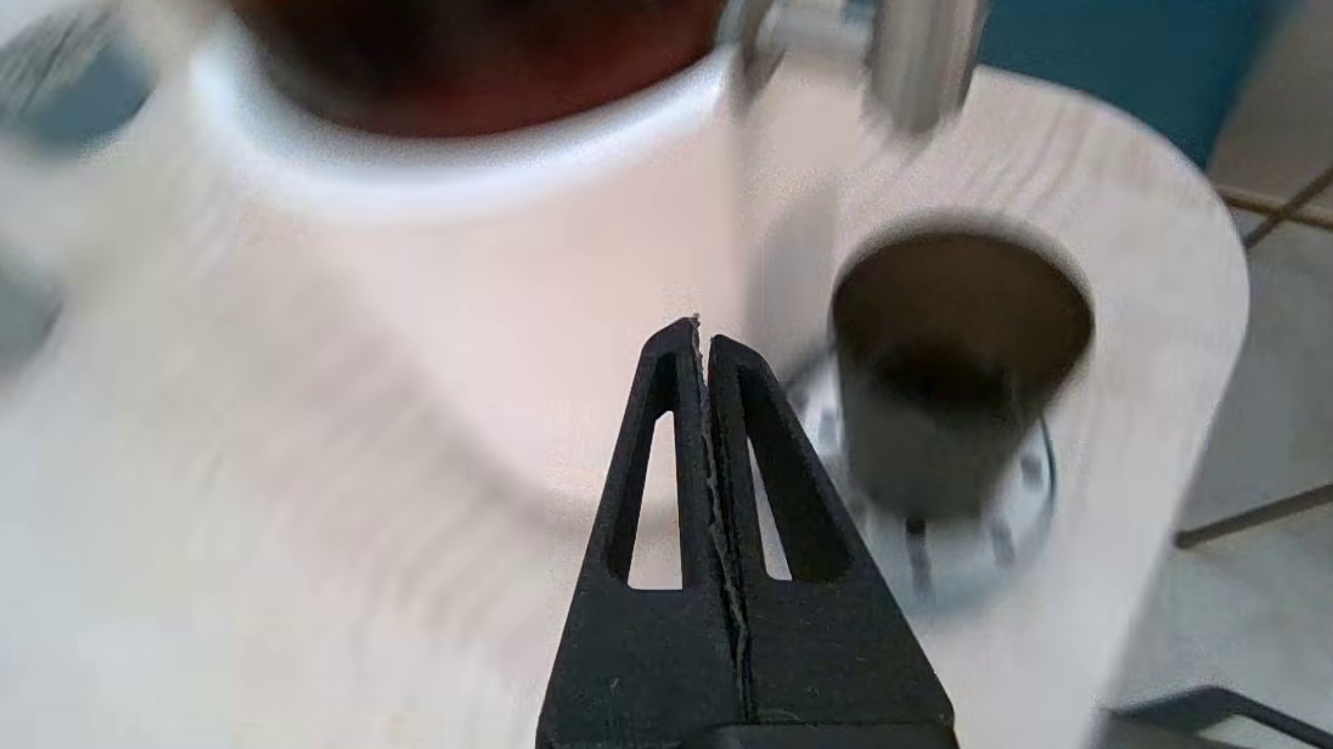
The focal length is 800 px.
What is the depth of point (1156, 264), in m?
0.415
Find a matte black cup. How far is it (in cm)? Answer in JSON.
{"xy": [960, 313], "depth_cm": 28.8}
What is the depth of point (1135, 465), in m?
0.364
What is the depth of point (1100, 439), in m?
0.374
